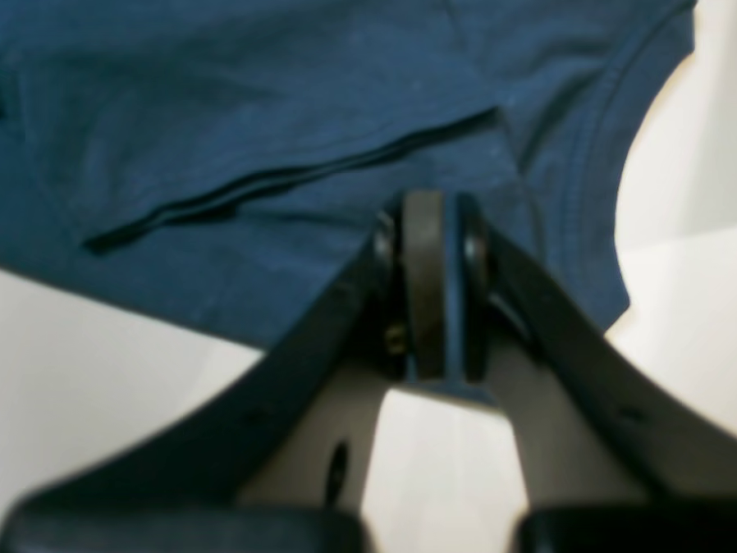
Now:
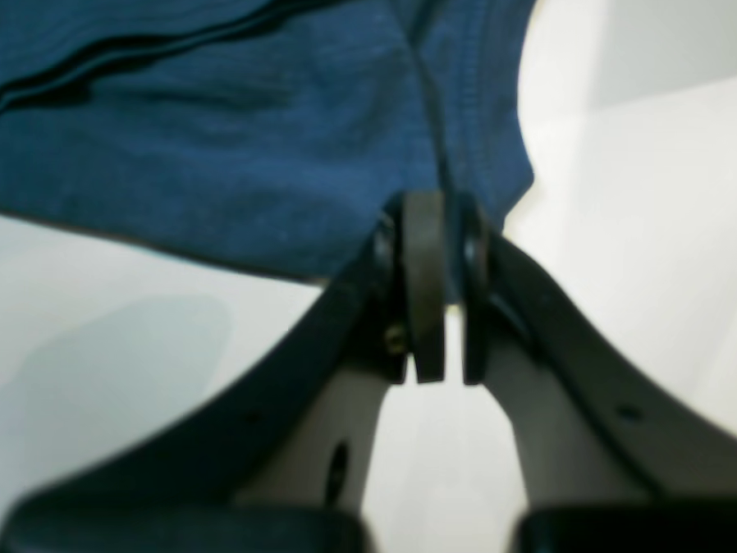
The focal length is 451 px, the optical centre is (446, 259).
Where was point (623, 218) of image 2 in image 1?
[709, 344]
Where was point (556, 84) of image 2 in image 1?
[651, 212]
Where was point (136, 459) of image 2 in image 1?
on the gripper
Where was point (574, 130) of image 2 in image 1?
[665, 256]
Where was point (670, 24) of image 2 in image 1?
out of view
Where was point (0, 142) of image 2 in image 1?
[150, 252]
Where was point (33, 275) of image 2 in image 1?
[165, 375]
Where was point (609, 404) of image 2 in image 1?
on the gripper
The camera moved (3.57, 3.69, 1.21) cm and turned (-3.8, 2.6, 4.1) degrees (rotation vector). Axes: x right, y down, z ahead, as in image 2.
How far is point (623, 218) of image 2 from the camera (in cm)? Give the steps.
Match in image 1: (709, 344)
Lens distortion: small
With the camera's turn undone = (709, 344) rotated by (3.8, -2.6, -4.1) degrees = (684, 294)
Shift in y = 294 - 218 = 76 px
Pixels from centre = 294 - 259 = 35 px
Depth = (focal length * move down - pixels from centre * move ahead) / shift = (451 * 3.69 - 35 * 1.21) / 76 = (1664.19 - 42.35) / 76 = 1621.84 / 76 = 21.3 cm
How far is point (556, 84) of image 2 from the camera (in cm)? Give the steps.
Match in image 1: (651, 212)
Lens distortion: small
With the camera's turn undone = (651, 212) rotated by (3.8, -2.6, -4.1) degrees = (624, 169)
Shift in y = 169 - 84 = 85 px
Pixels from centre = 169 - 259 = -90 px
Depth = (focal length * move down - pixels from centre * move ahead) / shift = (451 * 3.69 - (-90) * 1.21) / 85 = (1664.19 - (-108.9)) / 85 = 1773.09 / 85 = 20.9 cm
